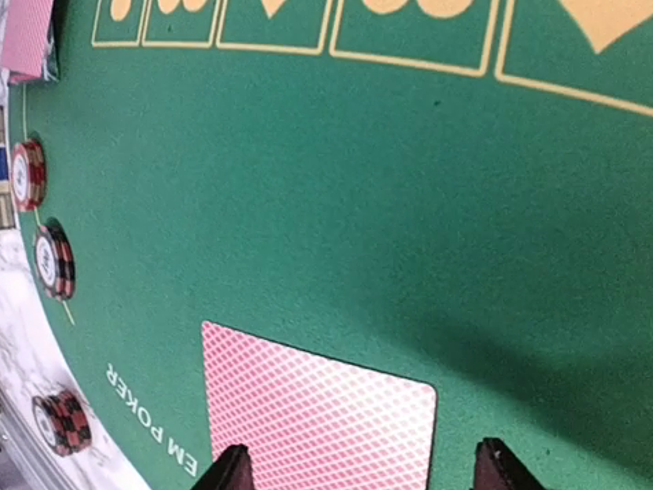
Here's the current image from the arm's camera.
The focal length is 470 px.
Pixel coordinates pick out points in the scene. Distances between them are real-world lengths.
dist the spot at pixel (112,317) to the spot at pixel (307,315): 11.9 cm.
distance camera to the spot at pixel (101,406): 23.5 cm.
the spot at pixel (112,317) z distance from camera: 20.6 cm.
